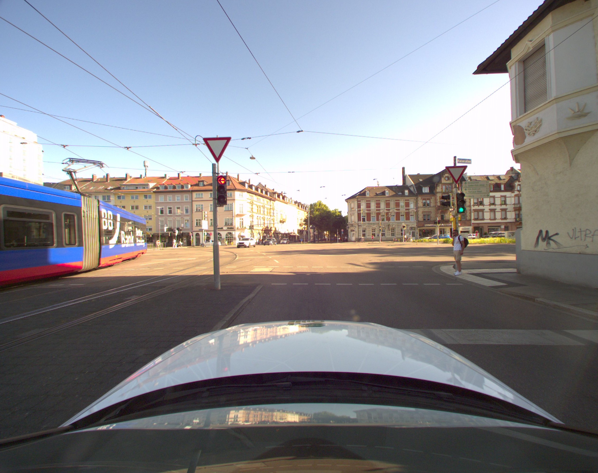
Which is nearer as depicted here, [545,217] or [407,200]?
[545,217]

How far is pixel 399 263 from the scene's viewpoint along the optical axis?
1191 centimetres

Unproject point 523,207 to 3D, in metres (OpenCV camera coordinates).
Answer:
(7.37, -0.91, 7.50)

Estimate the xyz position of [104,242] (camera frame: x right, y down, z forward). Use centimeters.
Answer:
(-916, 33, 1031)

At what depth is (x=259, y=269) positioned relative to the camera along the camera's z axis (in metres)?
9.86

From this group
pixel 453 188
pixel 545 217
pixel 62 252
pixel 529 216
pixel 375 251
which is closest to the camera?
pixel 545 217

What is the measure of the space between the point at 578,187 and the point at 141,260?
69.0 ft

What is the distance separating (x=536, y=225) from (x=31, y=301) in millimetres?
14010

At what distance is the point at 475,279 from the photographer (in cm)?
749

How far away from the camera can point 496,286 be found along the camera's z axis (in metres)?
6.44

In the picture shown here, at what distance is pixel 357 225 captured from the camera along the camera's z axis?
57.5 m

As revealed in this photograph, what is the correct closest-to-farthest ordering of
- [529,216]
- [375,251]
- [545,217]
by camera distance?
[545,217] → [529,216] → [375,251]

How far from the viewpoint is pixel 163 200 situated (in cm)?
5843

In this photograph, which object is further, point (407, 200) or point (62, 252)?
point (407, 200)

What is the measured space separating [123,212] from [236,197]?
151 ft

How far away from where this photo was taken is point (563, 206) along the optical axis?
6318 mm

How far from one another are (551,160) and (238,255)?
17.8m

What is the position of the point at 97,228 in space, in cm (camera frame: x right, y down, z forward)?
(-904, -31, 985)

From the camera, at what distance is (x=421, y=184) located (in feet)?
192

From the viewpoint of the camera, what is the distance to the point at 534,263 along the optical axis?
7105 millimetres

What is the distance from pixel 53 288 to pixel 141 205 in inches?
2481

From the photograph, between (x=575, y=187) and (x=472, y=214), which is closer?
(x=575, y=187)

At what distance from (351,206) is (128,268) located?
175ft
